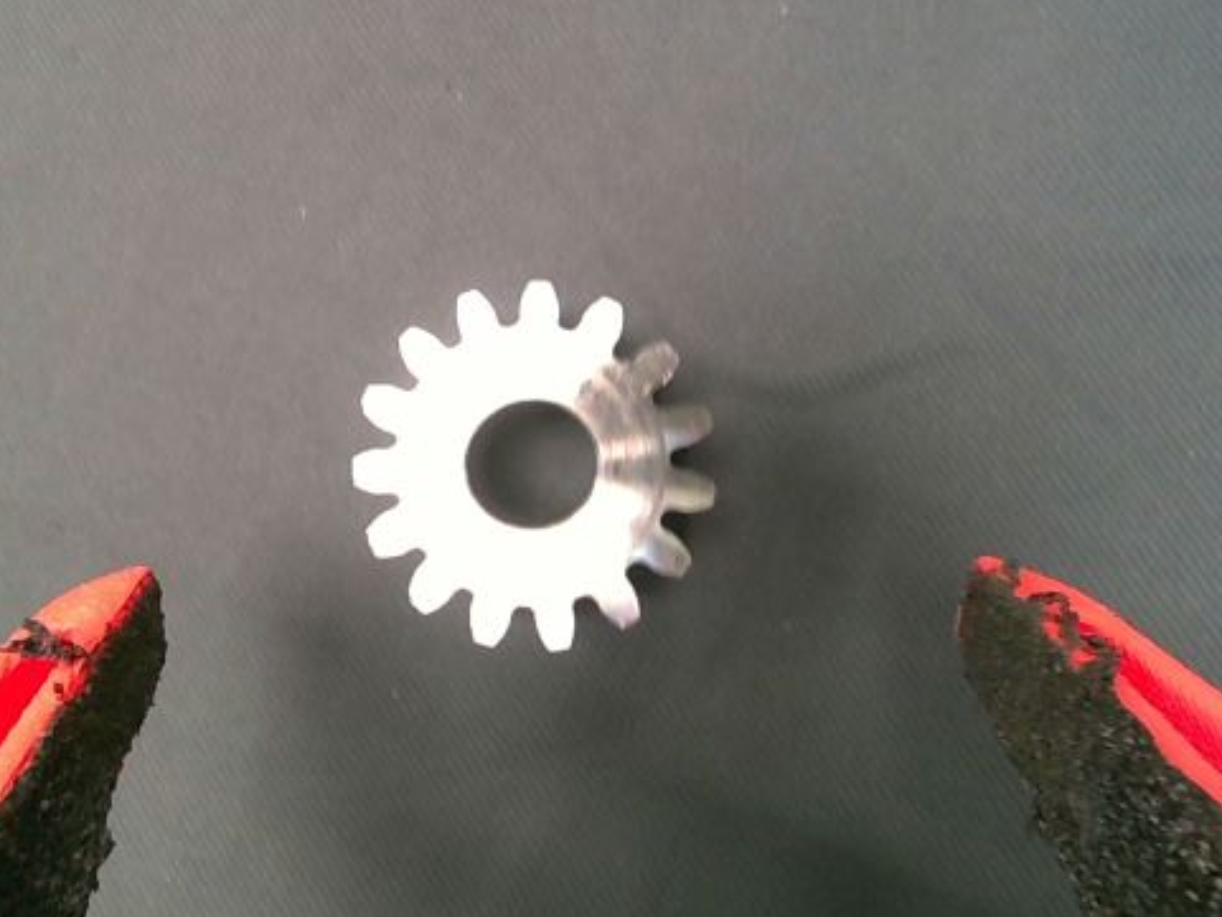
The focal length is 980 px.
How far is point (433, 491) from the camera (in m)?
0.121
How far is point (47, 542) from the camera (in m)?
0.144
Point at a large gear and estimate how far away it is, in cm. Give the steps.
Position in the image: (534, 359)
Opposite edges: (533, 283), (533, 610)
Size in pixels = 610 - 283 = 327 px
Physical size ≈ 4.0 cm
Distance = focal length · physical size / size in pixels = 980 · 4.0 / 327 = 12.0 cm
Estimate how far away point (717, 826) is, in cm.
13.4
